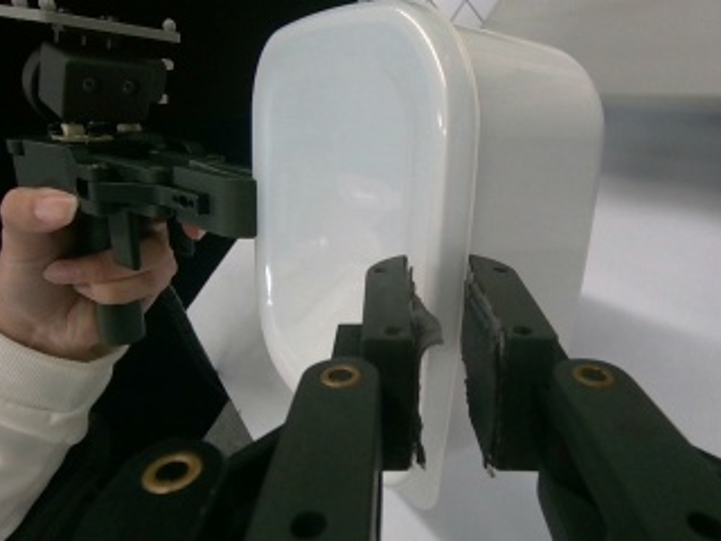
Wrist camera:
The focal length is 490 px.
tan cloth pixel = Not in this picture.
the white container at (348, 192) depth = 150mm.
